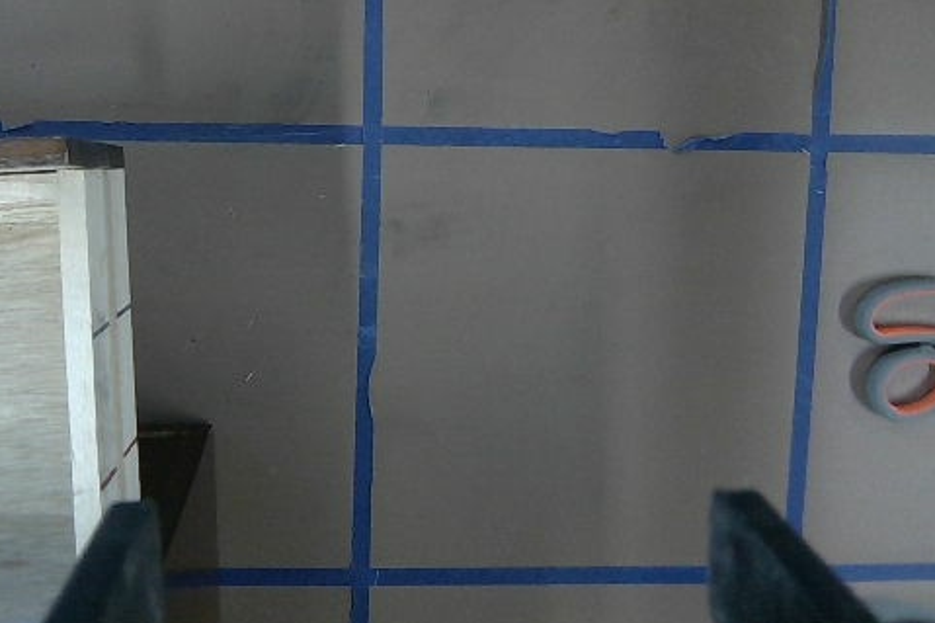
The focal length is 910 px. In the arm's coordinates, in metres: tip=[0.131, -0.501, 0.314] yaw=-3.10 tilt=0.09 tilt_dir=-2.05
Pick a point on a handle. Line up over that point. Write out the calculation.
Handle: at (871, 331)
Where the gripper would land: (361, 283)
Error right in the image ~ 0.277 m
Error up in the image ~ -0.034 m
Image right, in the arm's axes = (cos(yaw), sin(yaw)) = (cos(-3.10), sin(-3.10)) = (-0.999, -0.042)
Image up, in the arm's axes = (-sin(yaw), cos(yaw)) = (0.042, -0.999)
Move = error right * image right + error up * image up = 0.277 * (-0.999, -0.042) + (-0.034) * (0.042, -0.999) = (-0.278, 0.022) m
Goal = tip + move = (0.131, -0.501) + (-0.278, 0.022) = (-0.147, -0.479) m
Distance to move = sqrt((-0.278)**2 + 0.022**2) = 0.279 m
Already lined up (within 0.02 m)? 0.279 >= 0.02, so no
